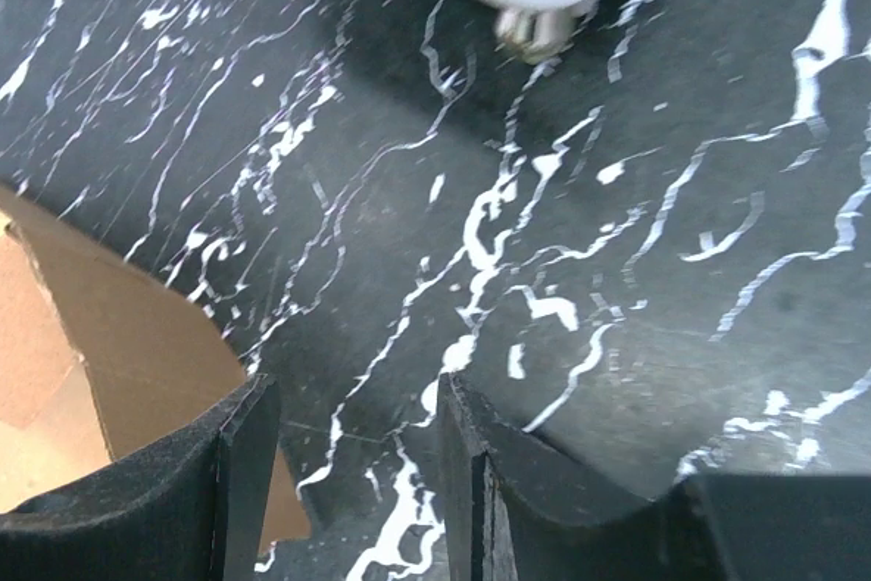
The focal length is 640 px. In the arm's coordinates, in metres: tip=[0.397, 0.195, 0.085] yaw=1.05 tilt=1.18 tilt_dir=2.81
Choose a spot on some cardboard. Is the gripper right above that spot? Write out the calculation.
Cardboard: pixel (40, 361)
Going straight down, the gripper lands at: (449, 415)
Offset right in the image ≈ -0.108 m
Offset up in the image ≈ 0.015 m
Image right, in the arm's axes = (cos(yaw), sin(yaw)) = (cos(1.05), sin(1.05)) = (0.498, 0.867)
Image up, in the arm's axes = (-sin(yaw), cos(yaw)) = (-0.867, 0.498)
Move = offset right × image right + offset up × image up = -0.108 × (0.498, 0.867) + 0.015 × (-0.867, 0.498) = (-0.067, -0.086) m
New position = tip + move = (0.397, 0.195) + (-0.067, -0.086) = (0.330, 0.109) m
Distance to move = √((-0.067)² + (-0.086)²) = 0.109 m
Lined up (within 0.02 m)? 0.109 ≥ 0.02, so no
